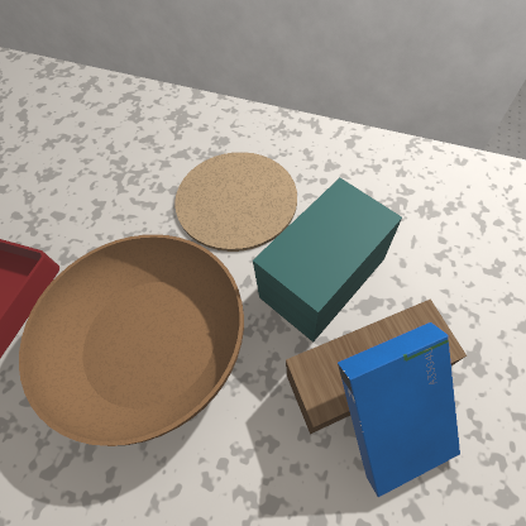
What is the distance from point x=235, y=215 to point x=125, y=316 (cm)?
11.2

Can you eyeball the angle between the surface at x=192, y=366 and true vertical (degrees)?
90

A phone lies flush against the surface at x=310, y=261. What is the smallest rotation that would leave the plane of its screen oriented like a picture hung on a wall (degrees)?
90

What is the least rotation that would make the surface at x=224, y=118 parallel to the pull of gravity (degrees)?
90

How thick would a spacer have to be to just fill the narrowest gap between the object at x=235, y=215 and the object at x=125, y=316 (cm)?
2.7

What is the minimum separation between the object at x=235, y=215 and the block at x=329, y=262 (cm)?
2.5

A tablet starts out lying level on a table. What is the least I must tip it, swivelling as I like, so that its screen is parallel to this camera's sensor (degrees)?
29

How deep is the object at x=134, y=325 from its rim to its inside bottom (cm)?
2.9

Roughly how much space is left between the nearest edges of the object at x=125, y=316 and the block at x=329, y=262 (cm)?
1.3

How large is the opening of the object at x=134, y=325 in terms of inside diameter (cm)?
12.6

